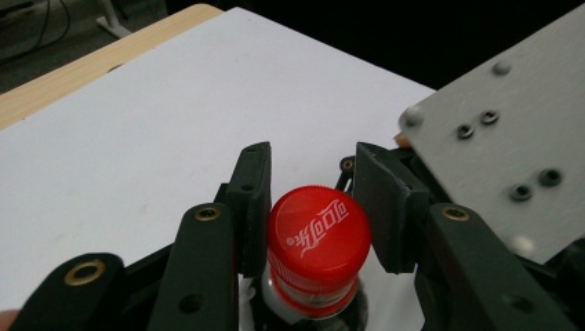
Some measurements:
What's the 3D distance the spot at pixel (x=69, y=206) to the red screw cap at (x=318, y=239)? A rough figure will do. Approx. 31 cm
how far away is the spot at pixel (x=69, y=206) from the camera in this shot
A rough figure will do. Approx. 30 cm
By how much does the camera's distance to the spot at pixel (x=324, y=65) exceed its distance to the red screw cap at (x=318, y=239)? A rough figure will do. Approx. 38 cm
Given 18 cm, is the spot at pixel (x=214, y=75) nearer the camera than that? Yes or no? No
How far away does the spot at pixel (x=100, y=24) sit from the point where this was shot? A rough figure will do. Approx. 141 cm
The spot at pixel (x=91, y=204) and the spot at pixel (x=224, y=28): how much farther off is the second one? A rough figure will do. Approx. 20 cm
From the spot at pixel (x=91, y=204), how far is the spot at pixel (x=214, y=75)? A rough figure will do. Approx. 23 cm
